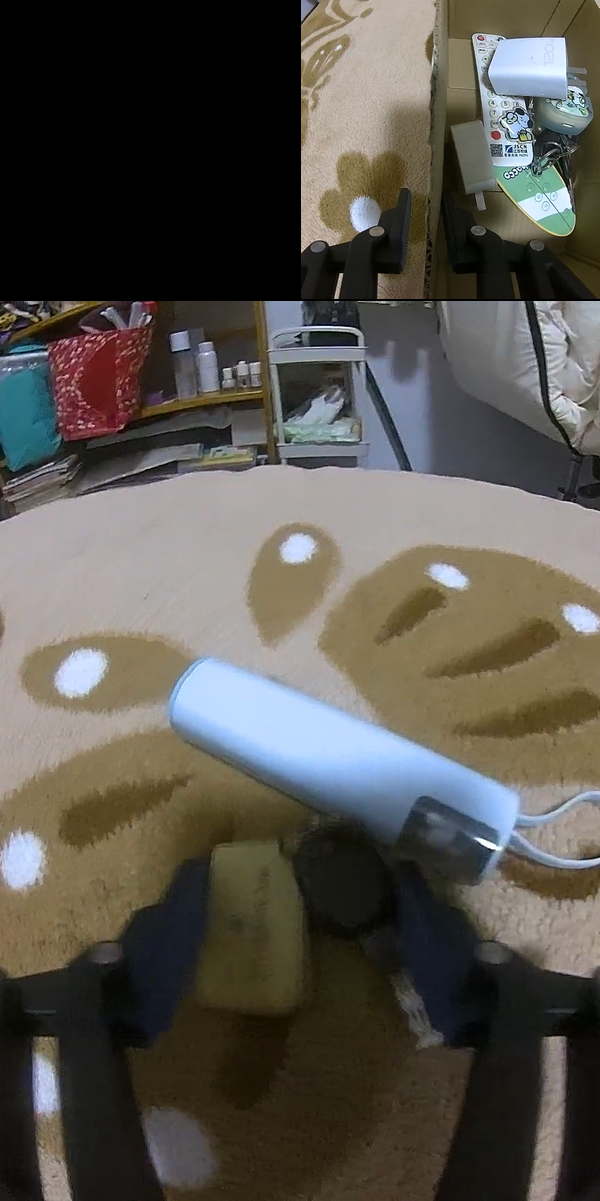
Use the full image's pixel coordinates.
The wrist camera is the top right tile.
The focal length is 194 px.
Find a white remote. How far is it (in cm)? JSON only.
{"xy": [494, 103], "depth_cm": 15.4}
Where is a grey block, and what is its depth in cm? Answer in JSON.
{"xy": [474, 164], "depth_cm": 12.7}
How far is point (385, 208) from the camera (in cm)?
16.7
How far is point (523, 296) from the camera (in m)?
0.051
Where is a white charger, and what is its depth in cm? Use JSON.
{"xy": [529, 66], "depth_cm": 11.8}
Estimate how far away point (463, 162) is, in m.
0.128
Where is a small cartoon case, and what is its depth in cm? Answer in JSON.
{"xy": [566, 113], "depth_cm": 12.1}
